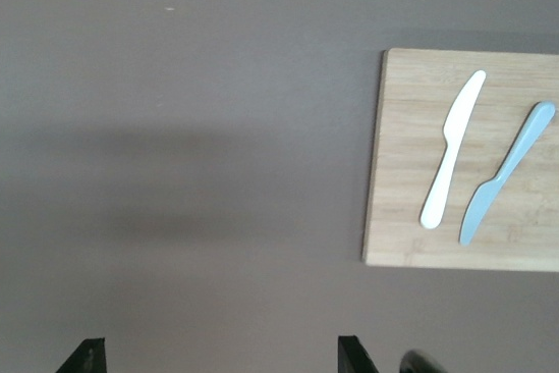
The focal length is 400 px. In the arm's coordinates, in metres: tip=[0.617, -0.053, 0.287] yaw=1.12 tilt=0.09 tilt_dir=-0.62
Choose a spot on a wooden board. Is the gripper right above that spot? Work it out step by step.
Wooden board: at (524, 230)
Spot straight below the gripper: (239, 200)
Offset right in the image: about 0.326 m
Offset up in the image: about -0.036 m
Image right, in the arm's axes = (cos(yaw), sin(yaw)) = (cos(1.12), sin(1.12)) = (0.436, 0.900)
Image up, in the arm's axes = (-sin(yaw), cos(yaw)) = (-0.900, 0.436)
Move = offset right * image right + offset up * image up = 0.326 * (0.436, 0.900) + (-0.036) * (-0.900, 0.436) = (0.175, 0.278) m
Target = tip + move = (0.617, -0.053) + (0.175, 0.278) = (0.792, 0.225) m
Distance to move = sqrt(0.175^2 + 0.278^2) = 0.328 m
Lined up (within 0.02 m)? 0.328 >= 0.02, so no
